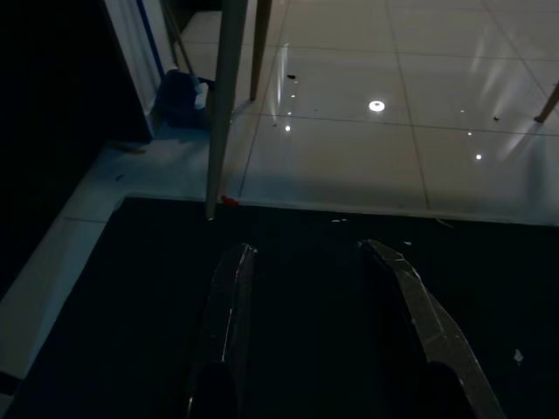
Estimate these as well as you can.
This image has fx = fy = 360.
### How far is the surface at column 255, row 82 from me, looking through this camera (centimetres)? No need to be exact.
approximately 132 centimetres

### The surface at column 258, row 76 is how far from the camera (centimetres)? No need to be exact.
approximately 130 centimetres

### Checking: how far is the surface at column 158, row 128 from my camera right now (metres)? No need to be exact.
approximately 1.25 metres

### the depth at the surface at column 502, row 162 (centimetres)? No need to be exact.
approximately 116 centimetres

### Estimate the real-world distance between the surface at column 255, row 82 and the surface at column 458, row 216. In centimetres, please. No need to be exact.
approximately 83 centimetres

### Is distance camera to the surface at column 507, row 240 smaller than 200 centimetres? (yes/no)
yes

